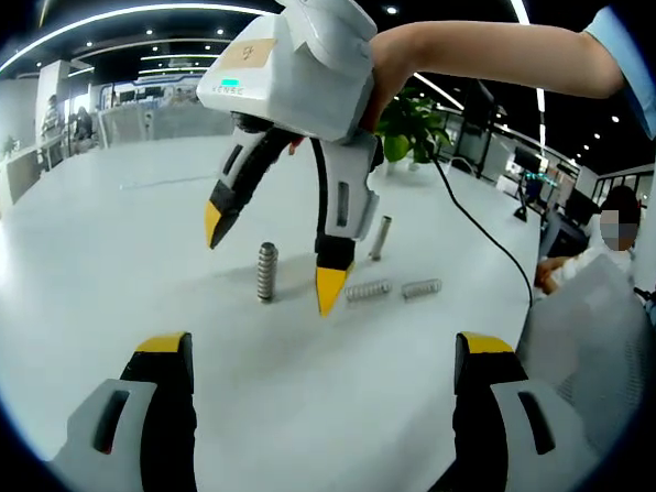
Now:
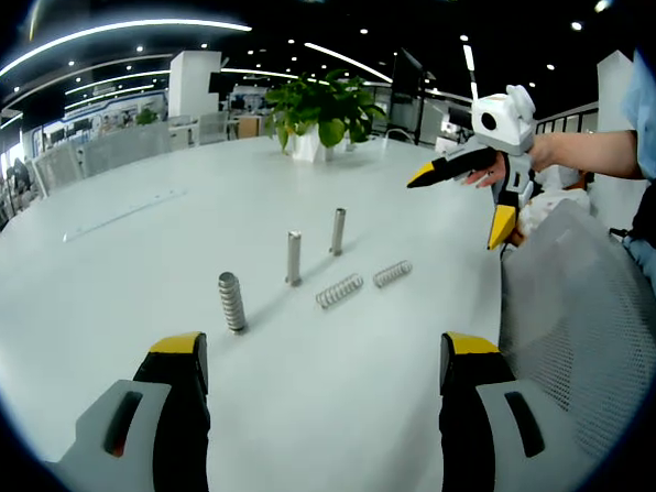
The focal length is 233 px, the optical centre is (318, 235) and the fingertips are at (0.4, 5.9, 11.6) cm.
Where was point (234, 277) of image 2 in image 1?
[275, 249]
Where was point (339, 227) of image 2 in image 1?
[382, 234]
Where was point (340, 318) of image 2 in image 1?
[362, 315]
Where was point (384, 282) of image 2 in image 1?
[411, 294]
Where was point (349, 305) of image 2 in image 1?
[374, 307]
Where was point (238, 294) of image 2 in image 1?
[274, 265]
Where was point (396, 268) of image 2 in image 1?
[426, 284]
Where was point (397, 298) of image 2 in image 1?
[421, 313]
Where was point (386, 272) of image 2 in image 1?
[416, 285]
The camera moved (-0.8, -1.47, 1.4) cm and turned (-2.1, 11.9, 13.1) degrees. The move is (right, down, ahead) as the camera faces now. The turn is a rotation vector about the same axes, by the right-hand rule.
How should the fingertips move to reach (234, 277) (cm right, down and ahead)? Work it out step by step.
Match in image 1: (275, 249)
Lens distortion: too large to triangulate
Depth by eye ≈ 15.6 cm
Right of the camera ≈ -5.9 cm
Down from the camera ≈ 3.0 cm
Offset = (right, down, depth) - fingertips = (-5.9, 3.0, 15.6) - (0.4, 5.9, 11.6) = (-6.3, -2.9, 4.0) cm
Between the fingers? no
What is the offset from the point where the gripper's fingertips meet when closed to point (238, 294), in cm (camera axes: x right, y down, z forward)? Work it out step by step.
Match in image 1: (274, 265)
Lens distortion: too large to triangulate
Depth by eye ≈ 16.2 cm
Right of the camera ≈ -6.0 cm
Down from the camera ≈ 4.4 cm
Offset = (right, down, depth) - fingertips = (-6.0, 4.4, 16.2) - (0.4, 5.9, 11.6) = (-6.4, -1.5, 4.6) cm
Between the fingers? no
